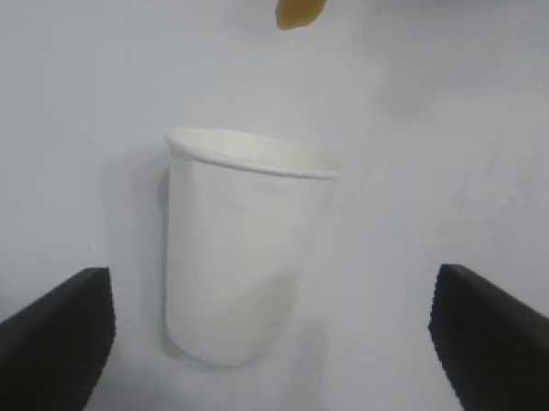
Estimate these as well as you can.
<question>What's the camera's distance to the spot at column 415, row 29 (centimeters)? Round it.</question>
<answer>Approximately 20 centimeters.</answer>
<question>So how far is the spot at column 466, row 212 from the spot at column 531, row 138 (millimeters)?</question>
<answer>Around 41 millimeters.</answer>
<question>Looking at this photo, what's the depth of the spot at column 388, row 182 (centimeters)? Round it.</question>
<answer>Looks like 21 centimeters.</answer>
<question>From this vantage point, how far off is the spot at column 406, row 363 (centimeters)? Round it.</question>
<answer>Somewhere near 22 centimeters.</answer>
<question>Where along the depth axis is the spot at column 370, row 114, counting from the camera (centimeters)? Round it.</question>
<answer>That's 21 centimeters.</answer>
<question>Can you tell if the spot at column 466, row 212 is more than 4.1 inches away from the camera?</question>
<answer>Yes</answer>
